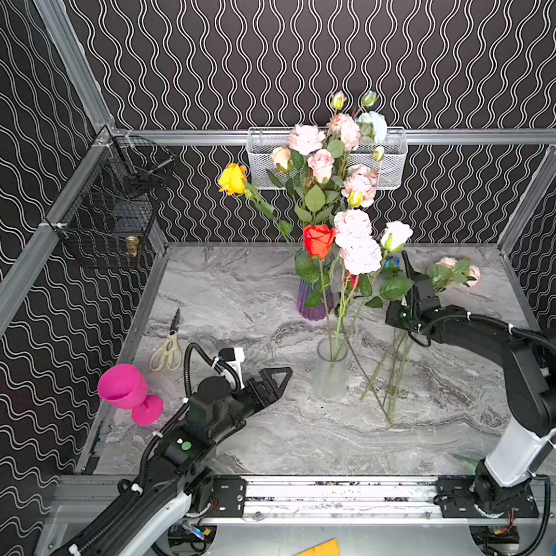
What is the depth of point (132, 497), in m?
0.522
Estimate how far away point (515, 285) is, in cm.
118.7
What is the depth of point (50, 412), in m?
0.758
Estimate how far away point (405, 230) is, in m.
0.656
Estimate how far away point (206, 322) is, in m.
1.036
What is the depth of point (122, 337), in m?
1.028
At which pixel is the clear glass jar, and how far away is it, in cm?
(331, 364), 81.5 cm
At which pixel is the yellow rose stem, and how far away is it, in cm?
(232, 176), 77.7 cm
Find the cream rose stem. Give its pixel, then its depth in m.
(281, 156), 0.809 m
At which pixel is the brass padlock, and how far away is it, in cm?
(132, 241), 82.4 cm
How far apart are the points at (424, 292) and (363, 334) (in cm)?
28.6
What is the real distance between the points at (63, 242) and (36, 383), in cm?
28.3
